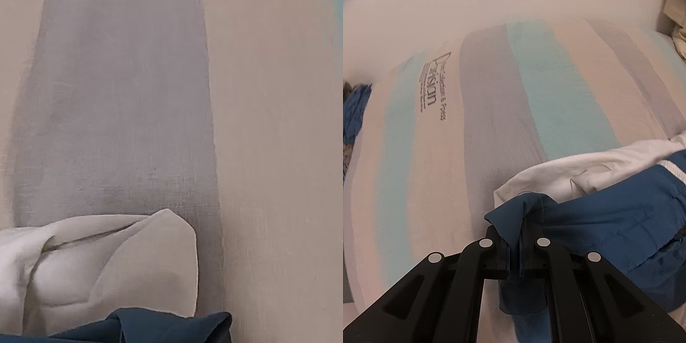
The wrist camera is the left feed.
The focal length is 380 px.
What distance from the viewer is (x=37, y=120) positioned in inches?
10.40

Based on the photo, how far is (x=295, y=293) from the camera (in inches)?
9.42

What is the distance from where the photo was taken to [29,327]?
20.1 cm

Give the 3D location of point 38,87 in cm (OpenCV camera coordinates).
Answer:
(-9.8, -6.6, 27.5)

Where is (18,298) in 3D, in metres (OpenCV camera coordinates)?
(-0.088, 0.071, 0.200)

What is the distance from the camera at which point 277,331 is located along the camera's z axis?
227 millimetres

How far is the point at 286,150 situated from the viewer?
0.920 feet

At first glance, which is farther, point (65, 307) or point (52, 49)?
point (52, 49)

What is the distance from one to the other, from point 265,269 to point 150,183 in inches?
3.77

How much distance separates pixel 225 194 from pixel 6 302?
0.516 ft

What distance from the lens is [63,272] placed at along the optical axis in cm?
21.2

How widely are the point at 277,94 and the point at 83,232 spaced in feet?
0.608

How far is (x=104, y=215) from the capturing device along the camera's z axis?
0.234m

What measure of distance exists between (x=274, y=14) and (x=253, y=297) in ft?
0.815

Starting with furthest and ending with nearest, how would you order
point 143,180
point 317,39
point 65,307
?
point 317,39
point 143,180
point 65,307

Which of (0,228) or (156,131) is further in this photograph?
(156,131)

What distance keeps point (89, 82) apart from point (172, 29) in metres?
0.084

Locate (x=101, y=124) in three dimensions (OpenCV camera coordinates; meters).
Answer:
(-0.050, -0.034, 0.271)

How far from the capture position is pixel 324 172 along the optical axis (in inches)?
10.95

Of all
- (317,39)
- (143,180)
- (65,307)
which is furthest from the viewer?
(317,39)

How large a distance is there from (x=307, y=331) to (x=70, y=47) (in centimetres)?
27.5

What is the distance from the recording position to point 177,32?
0.308 metres

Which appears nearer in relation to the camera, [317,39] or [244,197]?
[244,197]
